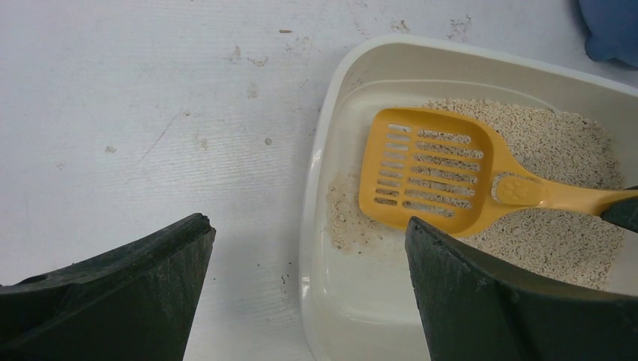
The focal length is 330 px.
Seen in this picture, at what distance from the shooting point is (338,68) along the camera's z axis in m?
0.24

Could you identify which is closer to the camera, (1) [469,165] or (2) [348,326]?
(1) [469,165]

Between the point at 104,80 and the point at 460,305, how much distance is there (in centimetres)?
32.3

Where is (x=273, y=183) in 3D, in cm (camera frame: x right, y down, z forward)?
(-4.1, -0.1, 30.7)

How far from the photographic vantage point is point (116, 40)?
286 millimetres

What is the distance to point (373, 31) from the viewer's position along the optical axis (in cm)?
33.4

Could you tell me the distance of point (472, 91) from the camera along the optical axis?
12.63 inches

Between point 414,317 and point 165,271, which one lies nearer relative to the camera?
point 165,271

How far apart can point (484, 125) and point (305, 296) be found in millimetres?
194

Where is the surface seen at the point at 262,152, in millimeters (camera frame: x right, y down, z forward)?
(-52, -30, 306)

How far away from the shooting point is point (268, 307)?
0.989ft

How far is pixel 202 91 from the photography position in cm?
29.8

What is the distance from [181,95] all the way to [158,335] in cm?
24.3

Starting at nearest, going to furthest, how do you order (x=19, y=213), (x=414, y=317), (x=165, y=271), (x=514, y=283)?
1. (x=514, y=283)
2. (x=165, y=271)
3. (x=19, y=213)
4. (x=414, y=317)

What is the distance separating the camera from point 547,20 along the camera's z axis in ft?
1.24

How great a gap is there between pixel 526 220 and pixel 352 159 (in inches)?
7.72

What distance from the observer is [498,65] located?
0.28m

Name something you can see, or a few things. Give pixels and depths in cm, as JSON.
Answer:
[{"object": "table", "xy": [150, 113], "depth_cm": 28.9}, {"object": "scoop", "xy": [429, 169], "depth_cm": 29.1}]
